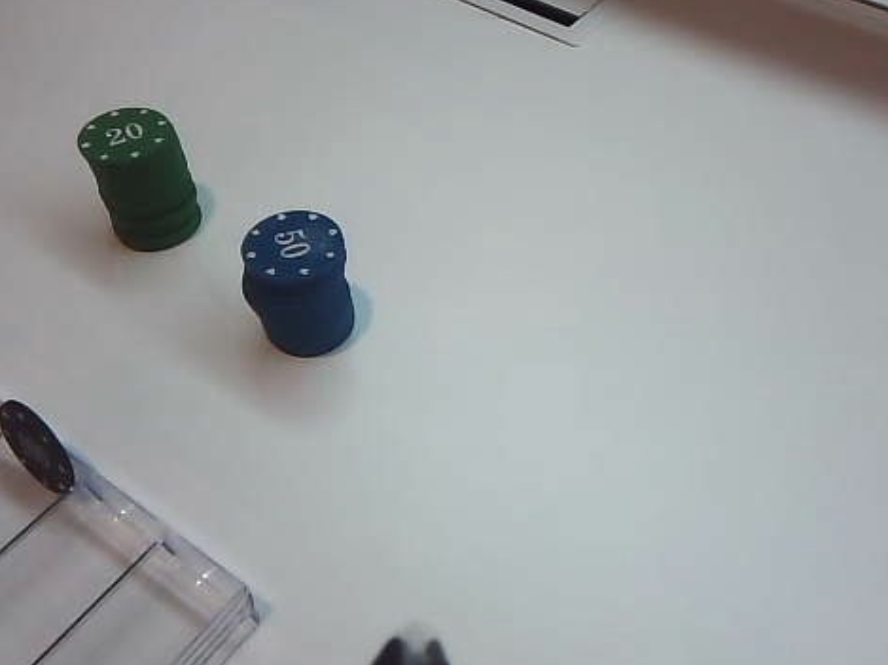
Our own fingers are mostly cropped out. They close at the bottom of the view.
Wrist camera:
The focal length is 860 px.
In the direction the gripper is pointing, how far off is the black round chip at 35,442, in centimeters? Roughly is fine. 17cm
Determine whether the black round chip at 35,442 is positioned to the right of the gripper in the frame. No
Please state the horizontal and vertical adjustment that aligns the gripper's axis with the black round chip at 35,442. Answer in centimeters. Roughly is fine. Left by 16cm, down by 12cm
